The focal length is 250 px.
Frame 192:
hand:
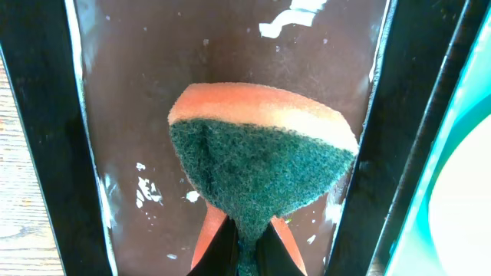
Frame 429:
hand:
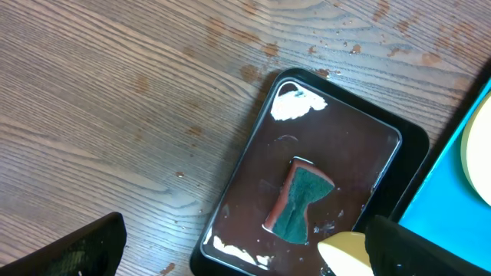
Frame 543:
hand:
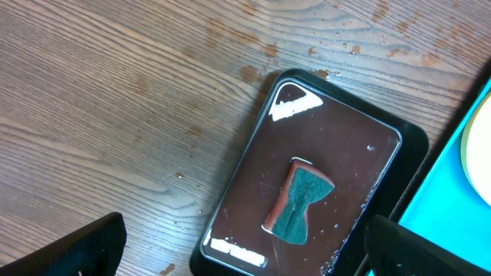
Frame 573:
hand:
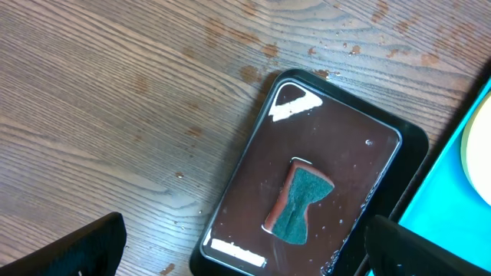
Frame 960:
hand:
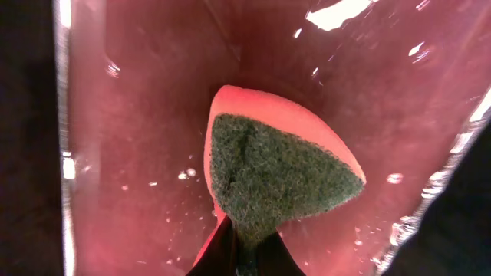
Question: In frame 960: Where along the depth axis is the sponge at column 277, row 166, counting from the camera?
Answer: 7.7 cm

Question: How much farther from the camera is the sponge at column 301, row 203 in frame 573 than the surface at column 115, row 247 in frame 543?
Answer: 20.3 cm

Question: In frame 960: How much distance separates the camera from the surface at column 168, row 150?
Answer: 11.9 cm

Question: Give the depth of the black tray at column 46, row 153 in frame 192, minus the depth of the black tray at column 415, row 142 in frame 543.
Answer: -15.8 cm

